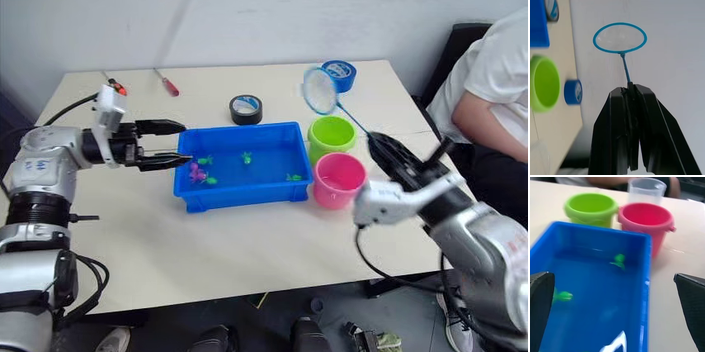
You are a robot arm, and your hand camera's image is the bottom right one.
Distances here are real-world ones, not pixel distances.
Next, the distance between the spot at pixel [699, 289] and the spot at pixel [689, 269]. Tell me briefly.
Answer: Roughly 34.5 centimeters in a straight line.
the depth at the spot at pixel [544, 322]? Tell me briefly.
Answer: 8.3 centimeters or so.
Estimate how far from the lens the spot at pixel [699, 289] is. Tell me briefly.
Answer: Looks like 7.9 centimeters.
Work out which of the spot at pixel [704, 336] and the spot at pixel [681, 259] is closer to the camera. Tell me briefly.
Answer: Going with the spot at pixel [704, 336].
